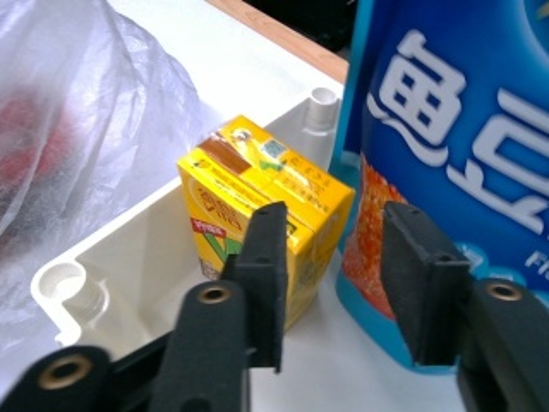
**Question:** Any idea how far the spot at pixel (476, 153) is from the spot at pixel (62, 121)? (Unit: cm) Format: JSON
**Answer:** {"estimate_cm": 17.3}

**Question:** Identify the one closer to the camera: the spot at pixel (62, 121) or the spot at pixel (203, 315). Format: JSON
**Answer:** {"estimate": "spot at pixel (203, 315)"}

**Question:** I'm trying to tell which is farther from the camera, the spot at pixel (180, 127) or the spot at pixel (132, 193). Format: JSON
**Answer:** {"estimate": "spot at pixel (180, 127)"}

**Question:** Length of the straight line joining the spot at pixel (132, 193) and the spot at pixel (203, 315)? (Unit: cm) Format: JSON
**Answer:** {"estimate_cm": 15.2}

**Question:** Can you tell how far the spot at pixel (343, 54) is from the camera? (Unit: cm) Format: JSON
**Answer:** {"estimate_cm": 162.0}

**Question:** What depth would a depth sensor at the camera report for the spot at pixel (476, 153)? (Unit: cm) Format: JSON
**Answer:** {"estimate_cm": 12.2}

